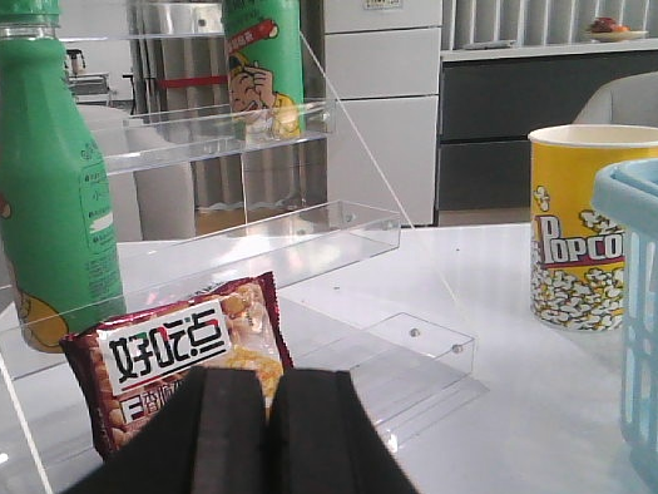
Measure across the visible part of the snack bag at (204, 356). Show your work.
Physical span ≈ 13.2 cm
Edge pixels: (85, 396), (279, 332)
Span in the image = √((279 - 85)² + (396 - 332)²) = 204 px
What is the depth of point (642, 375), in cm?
37.1
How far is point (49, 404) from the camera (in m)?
0.518
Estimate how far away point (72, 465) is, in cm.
43.6
